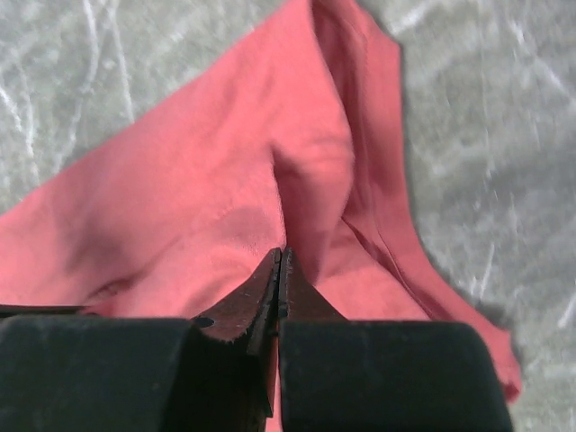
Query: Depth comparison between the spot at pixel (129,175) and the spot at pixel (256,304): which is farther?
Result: The spot at pixel (129,175).
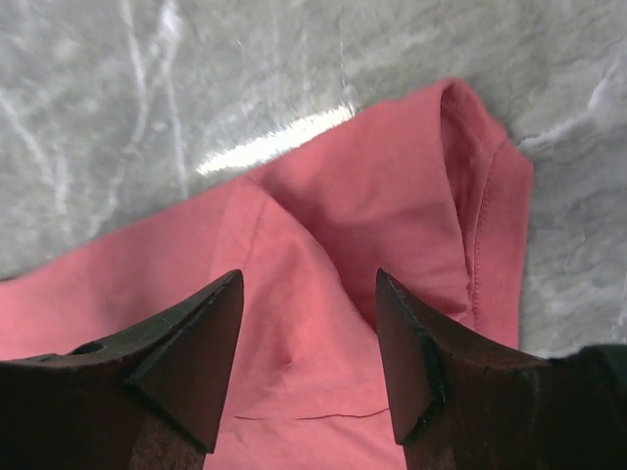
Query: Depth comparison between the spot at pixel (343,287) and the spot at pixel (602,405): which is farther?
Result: The spot at pixel (343,287).
